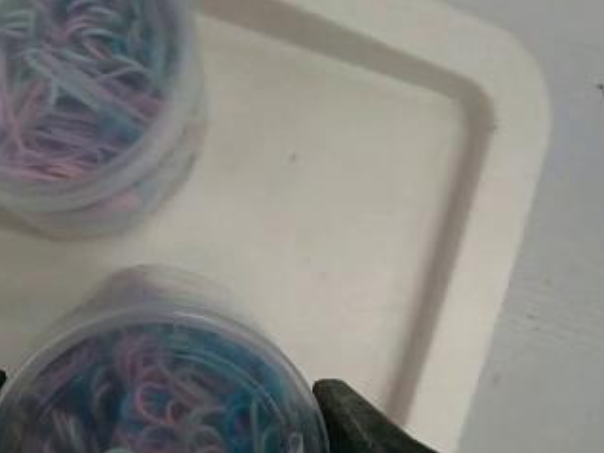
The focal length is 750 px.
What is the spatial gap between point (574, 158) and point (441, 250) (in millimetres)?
297

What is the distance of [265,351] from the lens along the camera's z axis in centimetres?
12.4

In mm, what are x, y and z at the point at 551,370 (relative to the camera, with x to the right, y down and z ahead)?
(144, 85, 453)

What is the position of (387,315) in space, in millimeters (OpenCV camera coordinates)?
(22, 23, 198)

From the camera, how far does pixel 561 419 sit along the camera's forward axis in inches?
17.77

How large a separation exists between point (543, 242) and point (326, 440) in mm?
359

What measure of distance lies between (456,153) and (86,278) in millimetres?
100

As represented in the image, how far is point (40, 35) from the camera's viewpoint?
154 millimetres

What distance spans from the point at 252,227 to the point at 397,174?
0.131ft

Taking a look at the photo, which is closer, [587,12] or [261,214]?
[261,214]

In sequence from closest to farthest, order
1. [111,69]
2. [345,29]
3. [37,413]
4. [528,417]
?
[37,413]
[111,69]
[345,29]
[528,417]

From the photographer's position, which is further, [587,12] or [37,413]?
[587,12]

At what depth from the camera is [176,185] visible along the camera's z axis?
0.19m

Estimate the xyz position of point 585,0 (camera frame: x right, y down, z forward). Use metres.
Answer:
(0.162, -0.129, 0.477)

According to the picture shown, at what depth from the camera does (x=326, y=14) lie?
0.608 feet

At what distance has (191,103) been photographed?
0.490 feet

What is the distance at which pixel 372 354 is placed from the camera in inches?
7.74

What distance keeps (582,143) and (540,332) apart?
11.2cm

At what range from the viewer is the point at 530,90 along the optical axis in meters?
0.20

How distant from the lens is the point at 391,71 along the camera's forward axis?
0.20m

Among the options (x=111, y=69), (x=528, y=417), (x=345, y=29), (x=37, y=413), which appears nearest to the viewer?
(x=37, y=413)
